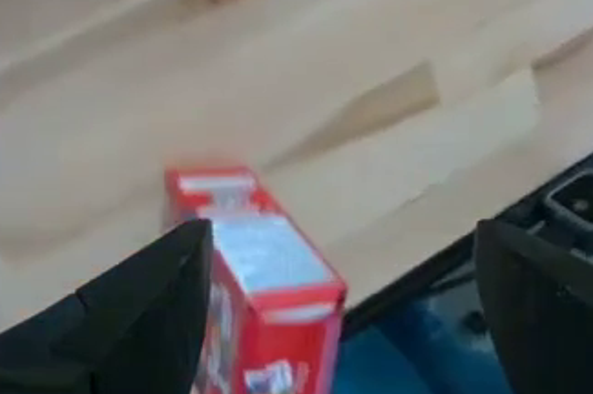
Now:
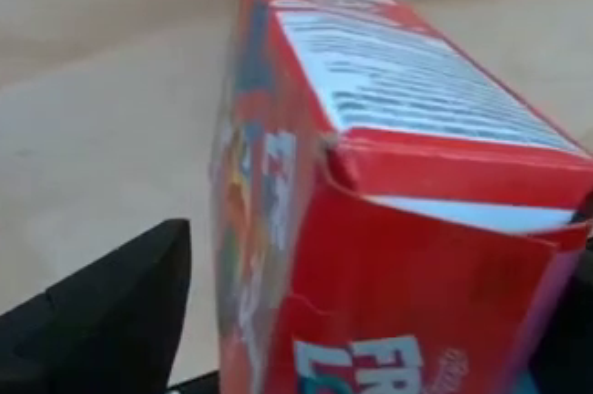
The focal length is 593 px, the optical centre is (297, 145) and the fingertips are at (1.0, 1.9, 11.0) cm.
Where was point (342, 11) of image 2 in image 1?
[232, 208]
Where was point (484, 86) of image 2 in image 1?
[304, 250]
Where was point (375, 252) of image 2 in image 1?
[273, 338]
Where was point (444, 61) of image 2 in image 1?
[283, 237]
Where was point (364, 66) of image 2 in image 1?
[251, 257]
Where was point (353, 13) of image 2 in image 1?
[237, 207]
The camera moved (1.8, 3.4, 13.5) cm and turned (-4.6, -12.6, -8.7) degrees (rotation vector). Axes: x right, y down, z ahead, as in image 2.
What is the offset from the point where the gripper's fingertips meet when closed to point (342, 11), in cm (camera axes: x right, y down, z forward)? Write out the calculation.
In image 1: (232, 208)
Lens distortion: small
Corrected for the turn = (232, 208) rotated by (4.6, 12.6, 8.7) degrees = (357, 160)
Parallax in y = 160 − 11 = 149 px
Pixels from centre = 160 − 145 = 15 px
Depth = (focal length × move down − pixels from centre × move ahead) ÷ parallax = (593 × 3.4 − 15 × 13.5) ÷ 149 = (2016.2 − 202.5) ÷ 149 = 1813.7 ÷ 149 = 12.2 cm
Right of the camera = (x − centre x) × depth ÷ focal length = (342 − 297) × 12.2 ÷ 593 = 0.9 cm
Down from the camera = (y − centre y) × depth ÷ focal length = (11 − 145) × 12.2 ÷ 593 = -2.8 cm
Offset = (right, down, depth) − fingertips = (0.9, -2.8, 12.2) − (1.0, 1.9, 11.0) = (-0.1, -4.7, 1.2) cm
Between the fingers? no
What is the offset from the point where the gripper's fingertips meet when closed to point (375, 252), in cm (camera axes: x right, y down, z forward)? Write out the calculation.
In image 1: (273, 338)
Lens distortion: too large to triangulate
Depth by eye ≈ 6.9 cm
Right of the camera = (x − centre x) × depth ÷ focal length = (375 − 297) × 6.9 ÷ 593 = 0.9 cm
Down from the camera = (y − centre y) × depth ÷ focal length = (252 − 145) × 6.9 ÷ 593 = 1.2 cm
Offset = (right, down, depth) − fingertips = (0.9, 1.2, 6.9) − (1.0, 1.9, 11.0) = (-0.1, -0.7, -4.1) cm
Between the fingers? no
